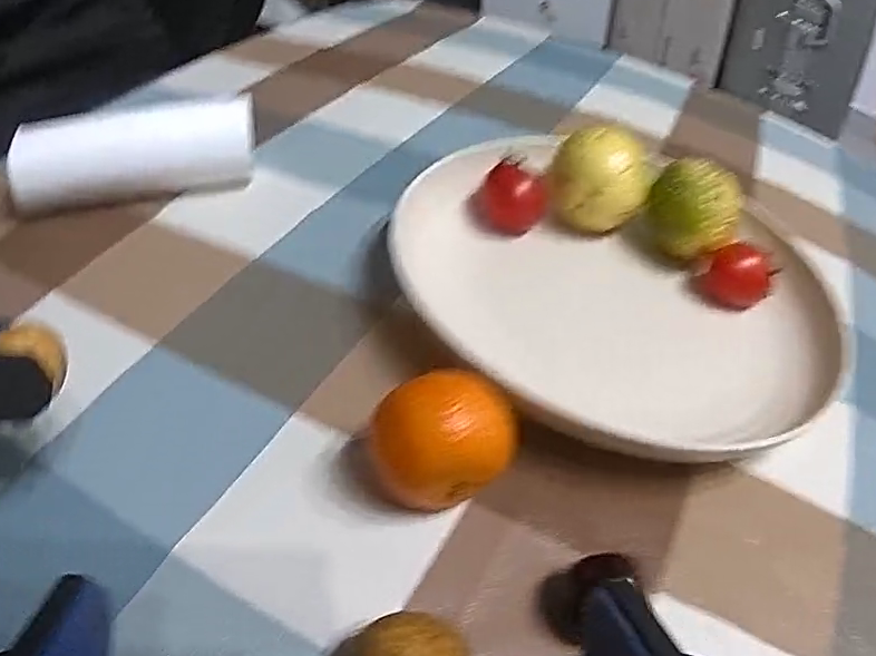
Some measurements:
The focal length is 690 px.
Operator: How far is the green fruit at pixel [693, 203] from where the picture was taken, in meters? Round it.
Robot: About 0.26 meters from the camera.
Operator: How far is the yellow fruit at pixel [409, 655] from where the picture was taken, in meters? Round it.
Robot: About 0.15 meters from the camera.
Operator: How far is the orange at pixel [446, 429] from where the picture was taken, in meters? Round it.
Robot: About 0.18 meters from the camera.
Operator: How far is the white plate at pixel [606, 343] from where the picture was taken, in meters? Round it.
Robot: About 0.25 meters from the camera.
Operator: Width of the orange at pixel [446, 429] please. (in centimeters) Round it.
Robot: Roughly 4 centimeters.
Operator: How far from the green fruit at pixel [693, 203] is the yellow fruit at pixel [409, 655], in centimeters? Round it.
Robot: They're about 23 centimeters apart.
